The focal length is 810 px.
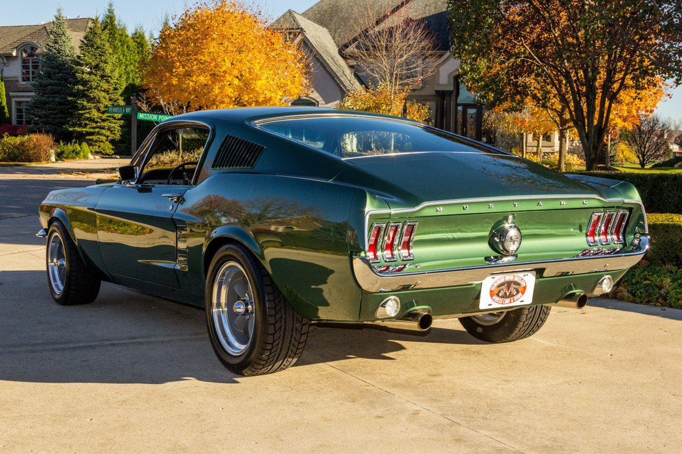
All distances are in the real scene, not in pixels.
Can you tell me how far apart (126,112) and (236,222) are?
14.2m

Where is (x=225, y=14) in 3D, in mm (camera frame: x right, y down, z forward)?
(-3968, -7332, 27828)

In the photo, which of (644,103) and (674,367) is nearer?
(674,367)

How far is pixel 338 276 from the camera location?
4.05 meters

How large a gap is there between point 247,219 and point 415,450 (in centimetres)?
168

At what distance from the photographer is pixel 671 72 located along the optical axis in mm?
14234

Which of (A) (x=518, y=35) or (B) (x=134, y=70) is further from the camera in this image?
(B) (x=134, y=70)

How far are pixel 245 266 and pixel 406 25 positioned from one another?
118ft

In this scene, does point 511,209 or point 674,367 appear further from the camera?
point 674,367

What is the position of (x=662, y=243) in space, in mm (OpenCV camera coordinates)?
(3494, 179, 8789)

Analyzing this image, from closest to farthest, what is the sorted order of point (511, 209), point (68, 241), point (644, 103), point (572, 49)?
point (511, 209) → point (68, 241) → point (572, 49) → point (644, 103)

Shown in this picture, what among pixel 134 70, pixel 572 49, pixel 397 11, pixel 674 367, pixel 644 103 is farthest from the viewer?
pixel 134 70

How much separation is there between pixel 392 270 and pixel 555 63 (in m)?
14.8

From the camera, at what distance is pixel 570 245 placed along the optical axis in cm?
456

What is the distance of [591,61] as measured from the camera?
1612cm

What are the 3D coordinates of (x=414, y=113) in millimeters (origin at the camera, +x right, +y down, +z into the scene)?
(2772, -4264, 30391)

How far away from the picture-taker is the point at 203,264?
16.4ft

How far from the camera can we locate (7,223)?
538 inches

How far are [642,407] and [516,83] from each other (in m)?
15.0

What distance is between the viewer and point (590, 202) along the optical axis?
4.61m

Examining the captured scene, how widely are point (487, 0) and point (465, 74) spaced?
176 cm

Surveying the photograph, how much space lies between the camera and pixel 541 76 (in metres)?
18.2

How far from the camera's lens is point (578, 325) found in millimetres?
6316
